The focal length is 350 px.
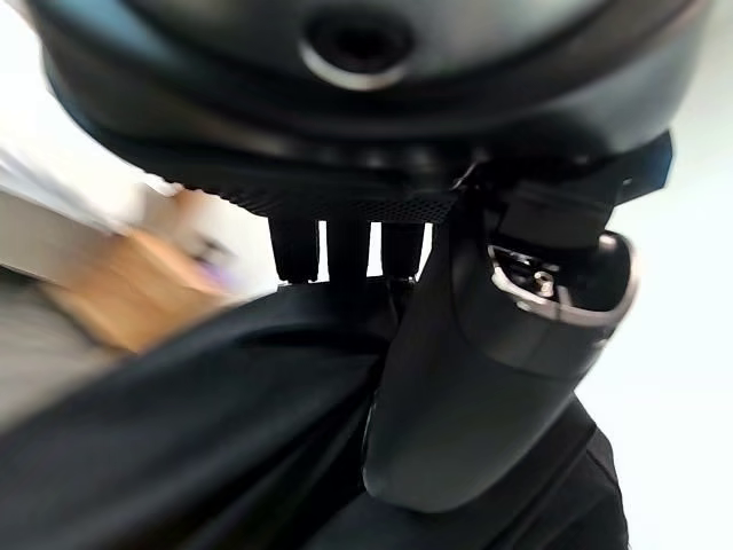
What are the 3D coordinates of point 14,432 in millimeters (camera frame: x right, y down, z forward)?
(-103, 40, 96)

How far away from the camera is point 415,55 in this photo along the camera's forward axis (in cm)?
4.9

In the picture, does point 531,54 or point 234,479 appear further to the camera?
point 234,479

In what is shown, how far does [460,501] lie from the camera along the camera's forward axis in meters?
0.087

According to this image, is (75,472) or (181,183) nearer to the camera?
(181,183)

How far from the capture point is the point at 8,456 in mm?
91

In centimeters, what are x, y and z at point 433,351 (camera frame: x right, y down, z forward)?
(1.0, 1.2, 6.9)

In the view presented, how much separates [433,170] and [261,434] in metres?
0.079

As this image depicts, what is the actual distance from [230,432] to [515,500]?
77 mm

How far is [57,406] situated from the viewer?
0.101 meters

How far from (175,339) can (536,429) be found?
0.108m

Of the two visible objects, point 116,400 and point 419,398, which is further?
point 116,400

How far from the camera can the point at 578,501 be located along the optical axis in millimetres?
91

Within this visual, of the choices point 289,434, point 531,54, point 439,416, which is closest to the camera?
point 531,54

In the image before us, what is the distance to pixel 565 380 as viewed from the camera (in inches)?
2.49

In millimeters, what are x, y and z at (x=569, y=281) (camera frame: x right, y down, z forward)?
(33, -1, 61)

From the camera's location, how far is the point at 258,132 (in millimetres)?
56

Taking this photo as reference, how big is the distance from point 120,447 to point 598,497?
4.96 inches

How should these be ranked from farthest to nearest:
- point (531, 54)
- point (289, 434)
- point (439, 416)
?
point (289, 434) > point (439, 416) > point (531, 54)

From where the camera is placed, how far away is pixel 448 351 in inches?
2.60

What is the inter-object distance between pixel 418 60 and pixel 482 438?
70 mm

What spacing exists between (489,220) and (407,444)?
0.053 meters

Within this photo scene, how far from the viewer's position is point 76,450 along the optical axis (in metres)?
0.092
